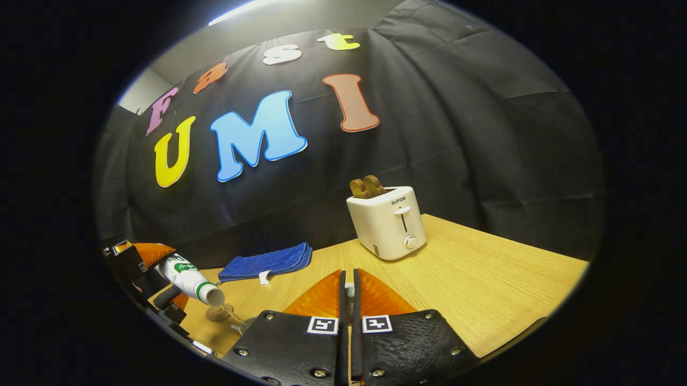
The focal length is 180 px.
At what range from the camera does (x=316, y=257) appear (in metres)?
0.466

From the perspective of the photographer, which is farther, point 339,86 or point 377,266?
point 339,86

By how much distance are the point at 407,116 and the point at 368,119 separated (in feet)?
0.514

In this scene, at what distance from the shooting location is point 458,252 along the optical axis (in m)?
0.249

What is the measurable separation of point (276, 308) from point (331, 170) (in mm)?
477

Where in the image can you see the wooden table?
[483,289]

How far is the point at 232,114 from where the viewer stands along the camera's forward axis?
1.661 feet

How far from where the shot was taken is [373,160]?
59.4 cm

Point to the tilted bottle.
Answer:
(190, 281)

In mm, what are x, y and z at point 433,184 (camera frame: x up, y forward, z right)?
(37, 555, 321)

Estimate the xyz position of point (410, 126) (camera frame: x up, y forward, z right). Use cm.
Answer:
(29.2, 58.0, 25.5)

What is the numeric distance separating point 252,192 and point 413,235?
1.645ft

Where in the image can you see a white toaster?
(388, 222)

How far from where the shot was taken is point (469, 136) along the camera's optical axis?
418 millimetres

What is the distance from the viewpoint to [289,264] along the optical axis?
414 mm

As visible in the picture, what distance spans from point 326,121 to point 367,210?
1.375 feet

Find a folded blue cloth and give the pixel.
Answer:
(268, 262)

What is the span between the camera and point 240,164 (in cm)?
50.9

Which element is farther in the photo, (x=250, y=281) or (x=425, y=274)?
(x=250, y=281)

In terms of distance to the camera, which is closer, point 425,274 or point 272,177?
point 425,274

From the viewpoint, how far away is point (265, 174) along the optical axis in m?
0.526
